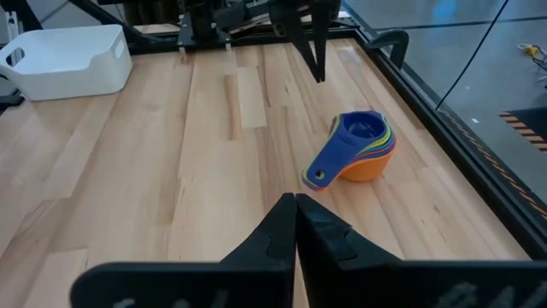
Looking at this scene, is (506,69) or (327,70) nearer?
(327,70)

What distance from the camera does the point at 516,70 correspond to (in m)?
2.161

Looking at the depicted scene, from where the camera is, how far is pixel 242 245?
0.064 metres

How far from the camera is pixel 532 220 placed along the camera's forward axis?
1.000 ft

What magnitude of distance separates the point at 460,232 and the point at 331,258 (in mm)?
330

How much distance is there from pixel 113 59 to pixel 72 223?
0.314m

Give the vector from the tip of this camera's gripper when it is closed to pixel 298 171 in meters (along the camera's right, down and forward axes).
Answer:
(0.028, 0.003, 0.276)

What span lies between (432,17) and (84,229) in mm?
3649

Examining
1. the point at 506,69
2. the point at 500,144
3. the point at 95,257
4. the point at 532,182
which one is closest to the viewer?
the point at 95,257

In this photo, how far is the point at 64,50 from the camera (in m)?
0.561

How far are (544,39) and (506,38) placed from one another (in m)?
0.291

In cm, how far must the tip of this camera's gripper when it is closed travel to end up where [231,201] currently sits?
25.3

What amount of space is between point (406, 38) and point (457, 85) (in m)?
1.821

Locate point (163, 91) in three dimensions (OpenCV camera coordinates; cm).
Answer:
(-20.7, -12.5, 53.4)

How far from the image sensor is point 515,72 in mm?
2141

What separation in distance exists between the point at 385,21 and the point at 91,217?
330.2 centimetres

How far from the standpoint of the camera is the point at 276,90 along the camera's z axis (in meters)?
0.528

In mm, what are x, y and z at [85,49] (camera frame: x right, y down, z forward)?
(-378, -218, 561)

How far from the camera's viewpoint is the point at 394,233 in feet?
1.039

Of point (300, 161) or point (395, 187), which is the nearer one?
point (395, 187)

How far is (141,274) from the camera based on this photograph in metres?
0.035

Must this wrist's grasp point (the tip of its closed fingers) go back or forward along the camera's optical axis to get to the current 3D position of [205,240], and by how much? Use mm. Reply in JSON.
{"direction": "forward", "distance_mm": 206}

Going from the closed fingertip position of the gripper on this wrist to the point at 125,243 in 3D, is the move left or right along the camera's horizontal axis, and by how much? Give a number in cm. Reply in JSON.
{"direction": "left", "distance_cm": 17.6}

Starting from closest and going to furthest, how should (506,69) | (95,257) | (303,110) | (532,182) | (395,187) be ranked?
1. (95,257)
2. (395,187)
3. (303,110)
4. (532,182)
5. (506,69)

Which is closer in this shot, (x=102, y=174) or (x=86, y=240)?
(x=86, y=240)

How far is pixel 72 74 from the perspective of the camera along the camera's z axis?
0.487 m

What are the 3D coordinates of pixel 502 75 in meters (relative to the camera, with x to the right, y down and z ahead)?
(1.790, -0.619, 2.118)
